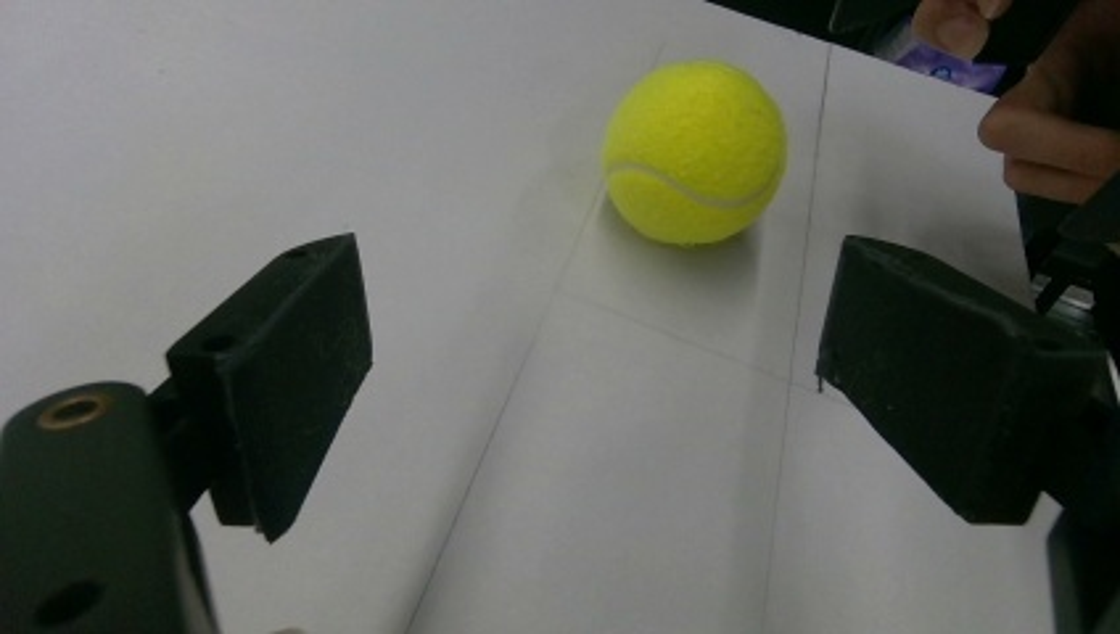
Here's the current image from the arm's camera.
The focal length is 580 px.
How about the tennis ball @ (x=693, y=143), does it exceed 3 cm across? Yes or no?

Yes.

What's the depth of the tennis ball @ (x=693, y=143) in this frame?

Roughly 185 mm.

